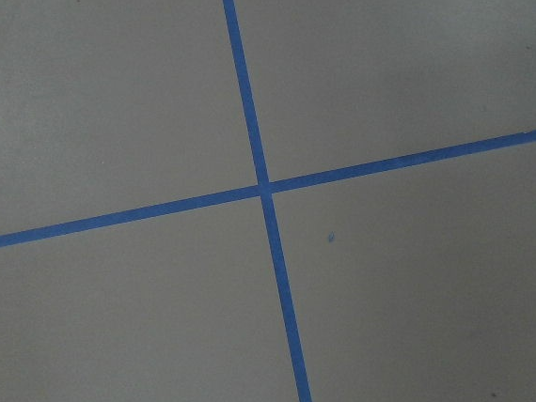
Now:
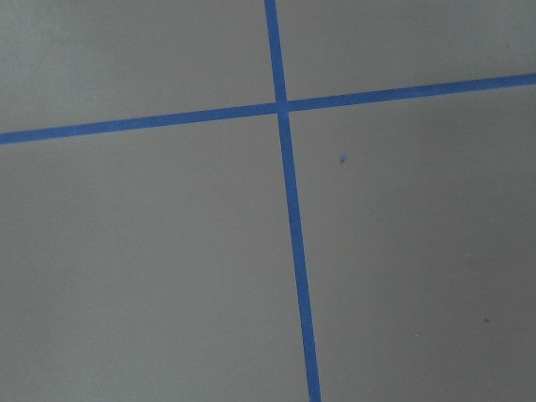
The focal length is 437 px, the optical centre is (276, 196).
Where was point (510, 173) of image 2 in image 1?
[502, 237]
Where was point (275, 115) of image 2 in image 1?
[258, 198]
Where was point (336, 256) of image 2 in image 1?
[333, 340]
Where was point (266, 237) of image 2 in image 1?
[259, 325]
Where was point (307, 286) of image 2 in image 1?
[307, 375]
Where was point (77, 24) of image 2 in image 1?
[50, 121]
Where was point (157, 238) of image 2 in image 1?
[146, 336]
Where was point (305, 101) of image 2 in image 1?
[287, 181]
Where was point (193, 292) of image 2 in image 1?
[187, 391]
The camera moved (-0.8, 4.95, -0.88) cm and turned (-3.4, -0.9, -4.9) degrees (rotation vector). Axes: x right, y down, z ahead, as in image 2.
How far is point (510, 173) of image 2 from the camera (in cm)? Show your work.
In image 1: (502, 237)
Lens distortion: small
Without the rotation = (502, 237) rotated by (3.4, 0.9, 4.9) degrees = (506, 231)
Parallax in y = 231 - 173 = 58 px
Pixels from centre = 231 - 196 = 35 px
Depth = (focal length × move down - pixels from centre × move ahead) / parallax = (437 × 4.95 - 35 × (-0.88)) / 58 = (2163.15 - (-30.8)) / 58 = 2193.95 / 58 = 37.8 cm
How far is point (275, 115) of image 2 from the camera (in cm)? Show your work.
In image 1: (258, 198)
Lens distortion: small
Without the rotation = (258, 198) rotated by (3.4, 0.9, 4.9) degrees = (266, 171)
Parallax in y = 171 - 115 = 56 px
Pixels from centre = 171 - 196 = -25 px
Depth = (focal length × move down - pixels from centre × move ahead) / parallax = (437 × 4.95 - (-25) × (-0.88)) / 56 = (2163.15 - 22) / 56 = 2141.15 / 56 = 38.2 cm
